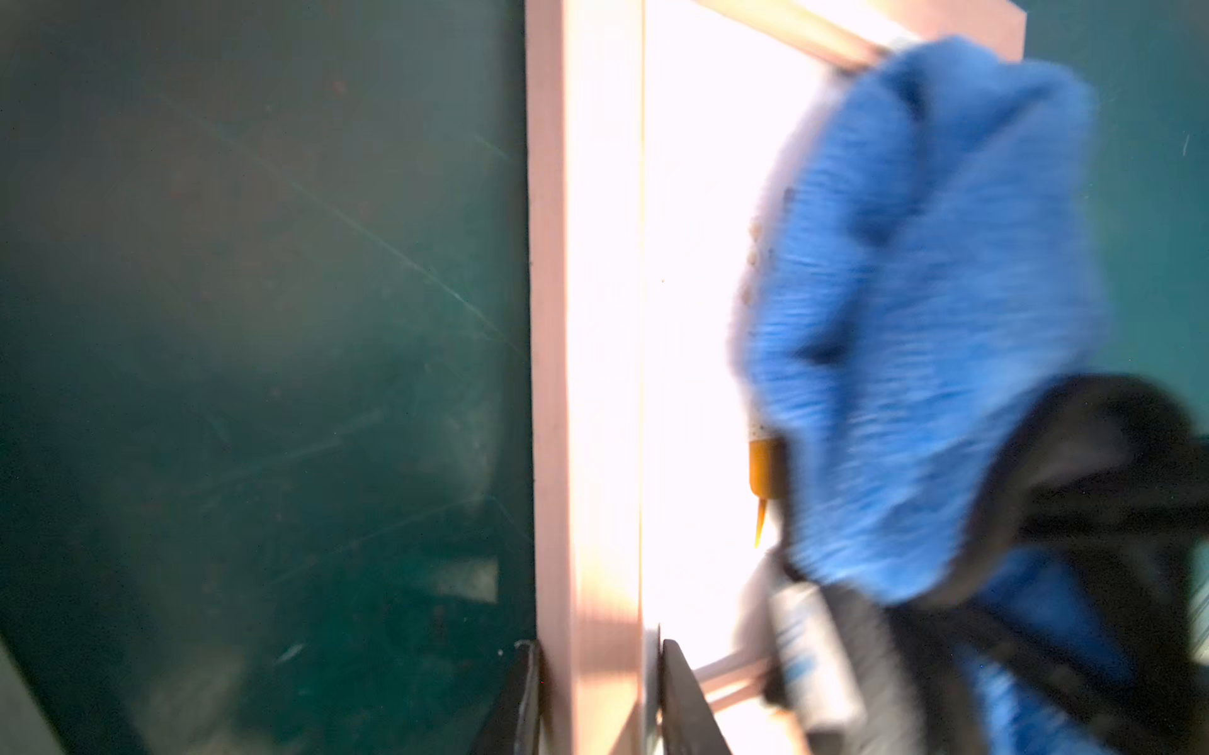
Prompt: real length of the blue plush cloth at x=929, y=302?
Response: 10.6 cm.

